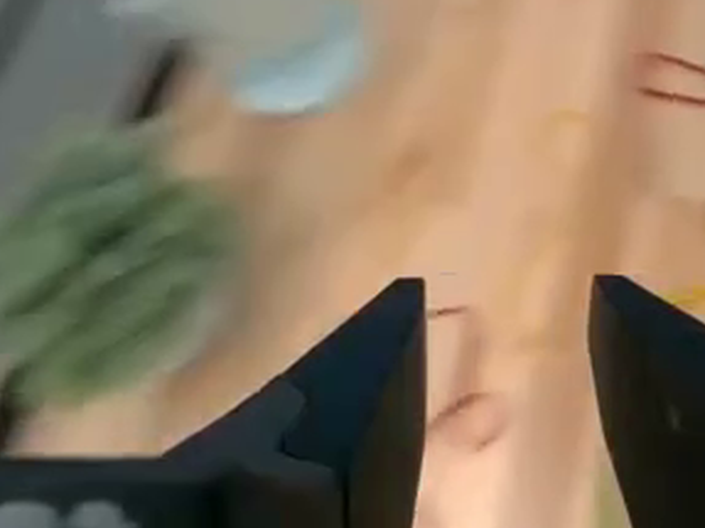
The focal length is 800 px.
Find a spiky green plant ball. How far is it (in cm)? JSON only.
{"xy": [111, 244], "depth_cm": 40.8}
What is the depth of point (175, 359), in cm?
46.7
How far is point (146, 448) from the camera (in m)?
0.48
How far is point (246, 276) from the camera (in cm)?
51.4
